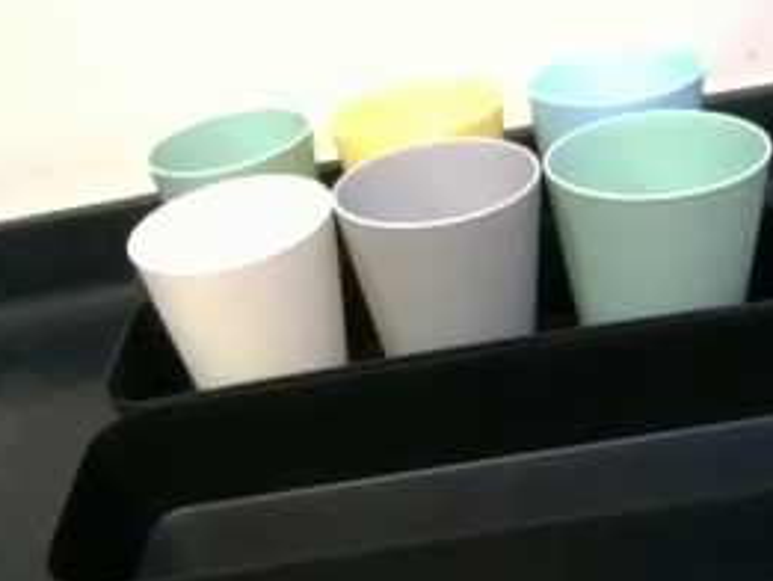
When it comes to actual width, the wider of the tray at pixel (650,460) and the mint green cup at pixel (641,253) is the tray.
To reach the white cup at pixel (235,274), the tray at pixel (650,460) would have to move horizontally in the image, toward the left.
From the camera's view, relative to the mint green cup at pixel (641,253), the white cup at pixel (235,274) is on the left.
